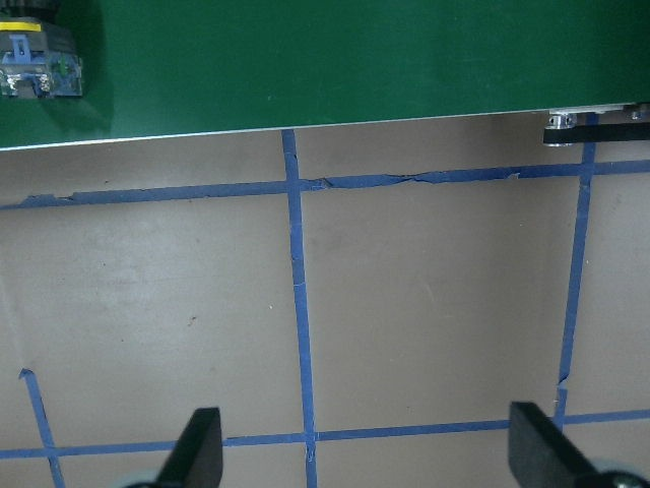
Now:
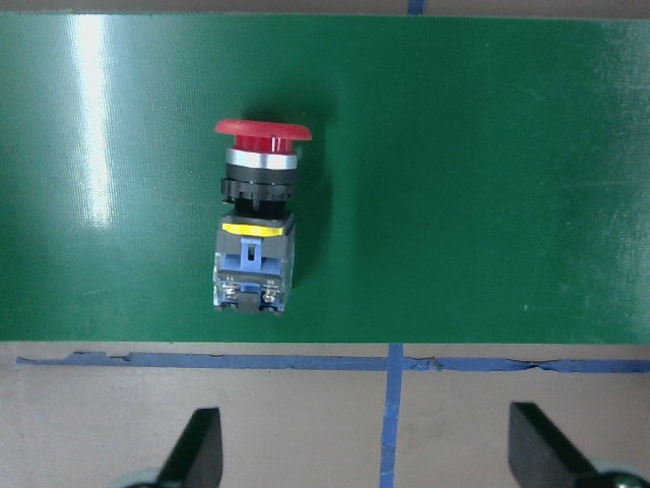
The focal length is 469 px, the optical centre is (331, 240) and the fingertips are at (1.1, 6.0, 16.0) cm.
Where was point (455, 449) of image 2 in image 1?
[353, 259]
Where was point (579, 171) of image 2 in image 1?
out of view
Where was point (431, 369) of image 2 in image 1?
[323, 188]
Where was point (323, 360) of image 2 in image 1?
[233, 187]
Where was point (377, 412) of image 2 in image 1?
[284, 229]
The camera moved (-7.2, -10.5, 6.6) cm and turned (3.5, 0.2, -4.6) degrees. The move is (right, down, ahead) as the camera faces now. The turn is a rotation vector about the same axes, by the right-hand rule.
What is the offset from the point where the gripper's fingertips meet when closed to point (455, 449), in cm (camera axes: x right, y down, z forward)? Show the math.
Same point in image 1: (353, 259)
Lens distortion: small
Corrected for the turn = (353, 259) rotated by (-3.5, -0.2, 4.6) degrees = (349, 289)
Shift in y = 289 - 449 = -160 px
Pixels from centre = 289 - 240 = 49 px
Depth = (focal length * move down - pixels from centre * move ahead) / shift = (469 * (-10.5) - 49 * 6.6) / (-160) = (-4924.5 - 323.4) / (-160) = -5247.9 / (-160) = 32.8 cm
Right of the camera = (x - centre x) * depth / focal length = (455 - 331) * 32.8 / 469 = 8.7 cm
Down from the camera = (y - centre y) * depth / focal length = (449 - 240) * 32.8 / 469 = 14.6 cm
Offset = (right, down, depth) - fingertips = (8.7, 14.6, 32.8) - (1.1, 6.0, 16.0) = (7.6, 8.6, 16.8) cm
Would closing now pinch that exact spot? no
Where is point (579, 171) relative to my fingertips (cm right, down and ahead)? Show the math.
Same point in image 1: out of view, so can't triangulate
Depth ~ 21.3 cm
Right of the camera = (x - centre x) * depth / focal length = (579 - 331) * 21.3 / 469 = 11.3 cm
Down from the camera = (y - centre y) * depth / focal length = (171 - 240) * 21.3 / 469 = -3.1 cm
Offset = (right, down, depth) - fingertips = (11.3, -3.1, 21.3) - (1.1, 6.0, 16.0) = (10.2, -9.1, 5.3) cm
Would closing now pinch that exact spot? no
